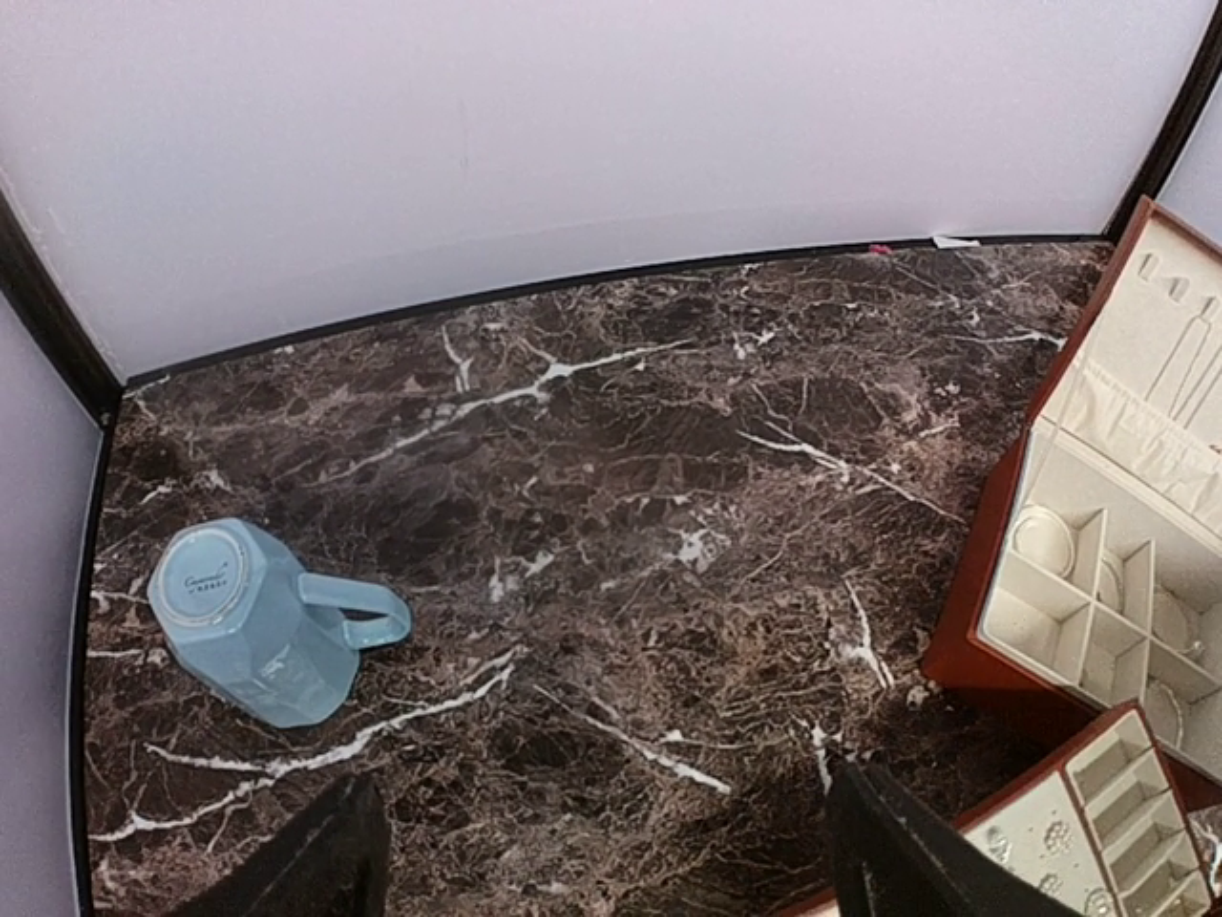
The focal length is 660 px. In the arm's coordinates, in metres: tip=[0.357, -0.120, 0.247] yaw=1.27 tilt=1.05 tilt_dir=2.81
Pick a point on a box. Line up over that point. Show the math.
Box: pixel (1070, 556)
Spot straight below the gripper: (586, 857)
Error right in the image ≈ 0.339 m
Error up in the image ≈ 0.156 m
Image right, in the arm's axes = (cos(yaw), sin(yaw)) = (cos(1.27), sin(1.27)) = (0.296, 0.955)
Image up, in the arm's axes = (-sin(yaw), cos(yaw)) = (-0.955, 0.296)
Move = error right · image right + error up · image up = 0.339 · (0.296, 0.955) + 0.156 · (-0.955, 0.296) = (-0.049, 0.370) m
Goal = tip + move = (0.357, -0.120) + (-0.049, 0.370) = (0.308, 0.250) m
Length of the move = √((-0.049)² + 0.370²) = 0.373 m
Lined up already (within 0.02 m)? 0.373 ≥ 0.02, so no
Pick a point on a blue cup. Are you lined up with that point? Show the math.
Blue cup: pixel (258, 619)
Spot straight below the gripper: (586, 857)
Error right in the image ≈ -0.139 m
Error up in the image ≈ 0.080 m
Image right, in the arm's axes = (cos(yaw), sin(yaw)) = (cos(1.27), sin(1.27)) = (0.296, 0.955)
Image up, in the arm's axes = (-sin(yaw), cos(yaw)) = (-0.955, 0.296)
Move = error right · image right + error up · image up = -0.139 · (0.296, 0.955) + 0.080 · (-0.955, 0.296) = (-0.118, -0.109) m
Goal = tip + move = (0.357, -0.120) + (-0.118, -0.109) = (0.239, -0.229) m
Length of the move = √((-0.118)² + (-0.109)²) = 0.161 m
Lined up (within 0.02 m)? 0.161 ≥ 0.02, so no
